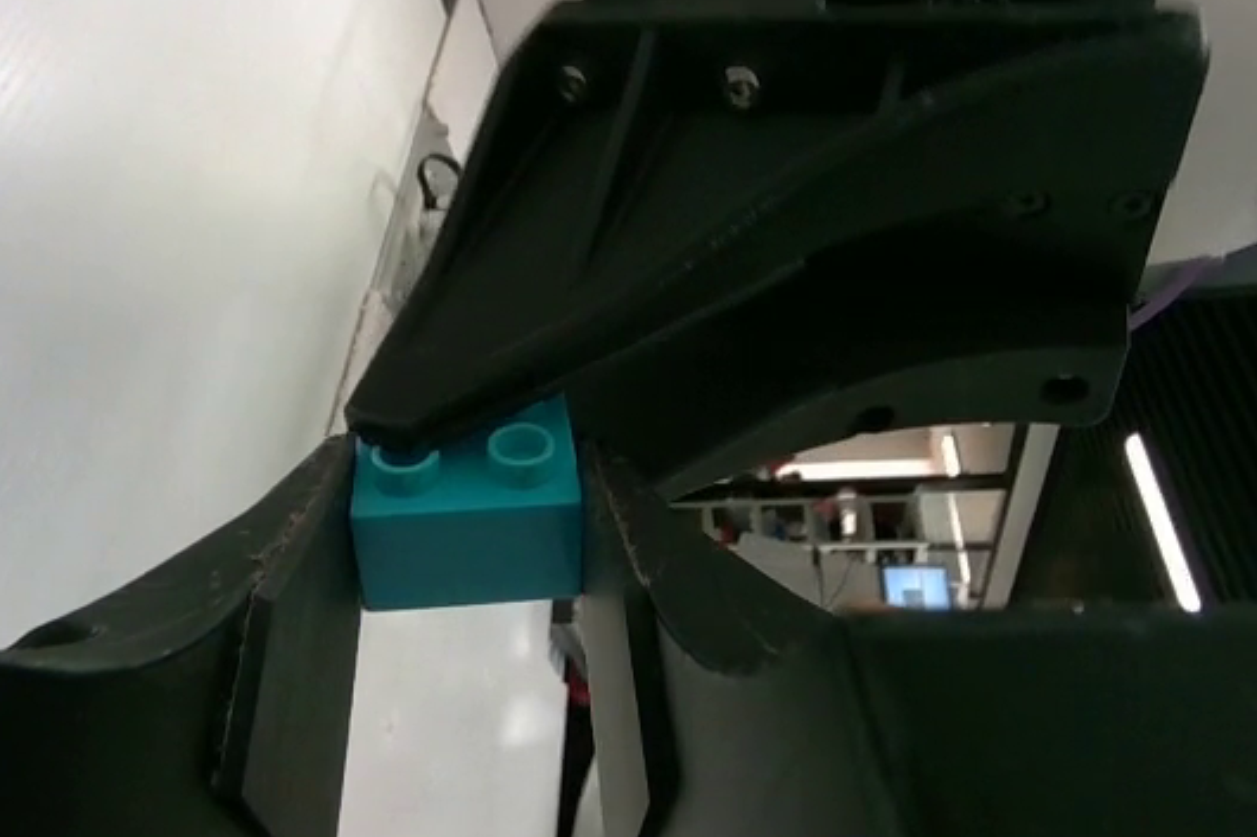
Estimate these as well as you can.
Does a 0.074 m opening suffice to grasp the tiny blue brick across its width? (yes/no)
Yes.

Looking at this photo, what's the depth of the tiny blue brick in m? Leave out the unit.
0.12

